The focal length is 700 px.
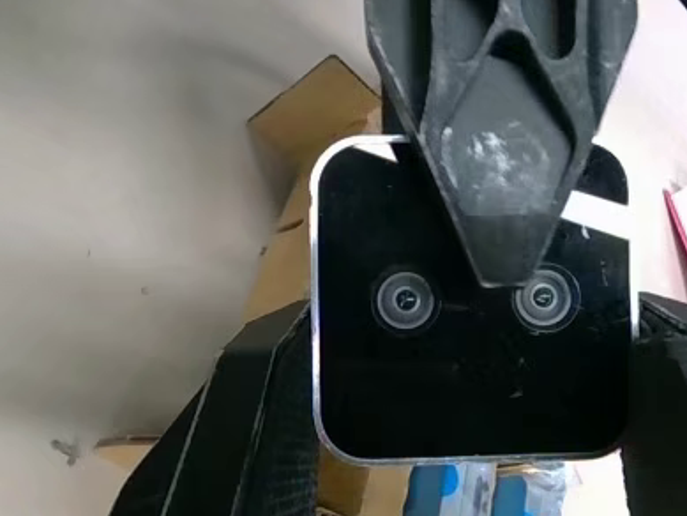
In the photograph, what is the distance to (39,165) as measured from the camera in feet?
0.705

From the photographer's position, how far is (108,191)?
22.7 centimetres

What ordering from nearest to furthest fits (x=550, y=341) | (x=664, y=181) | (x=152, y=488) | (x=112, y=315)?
(x=152, y=488), (x=550, y=341), (x=112, y=315), (x=664, y=181)

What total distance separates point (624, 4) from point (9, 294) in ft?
0.582

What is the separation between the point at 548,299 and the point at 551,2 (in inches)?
1.43

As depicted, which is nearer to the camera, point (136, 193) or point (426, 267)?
point (426, 267)

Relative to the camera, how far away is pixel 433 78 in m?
0.071

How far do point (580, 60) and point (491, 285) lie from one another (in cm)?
2.8

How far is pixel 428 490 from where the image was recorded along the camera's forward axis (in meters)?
0.220

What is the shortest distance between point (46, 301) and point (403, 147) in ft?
0.489

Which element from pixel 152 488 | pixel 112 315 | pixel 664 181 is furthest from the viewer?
pixel 664 181

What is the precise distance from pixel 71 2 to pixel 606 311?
0.217 metres

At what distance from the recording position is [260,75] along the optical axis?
0.286 m

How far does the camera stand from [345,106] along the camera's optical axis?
0.240 meters

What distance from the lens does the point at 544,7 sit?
71mm

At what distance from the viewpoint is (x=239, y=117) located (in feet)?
0.890

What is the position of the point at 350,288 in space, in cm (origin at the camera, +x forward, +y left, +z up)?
(9.0, -0.1, -0.4)

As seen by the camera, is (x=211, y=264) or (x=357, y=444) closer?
(x=357, y=444)

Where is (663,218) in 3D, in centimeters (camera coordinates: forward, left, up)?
(51.7, -24.4, 3.1)

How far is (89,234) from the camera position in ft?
0.715

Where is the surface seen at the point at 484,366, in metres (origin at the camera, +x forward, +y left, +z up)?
(0.089, -0.018, -0.014)

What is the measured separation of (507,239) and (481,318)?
1.4cm
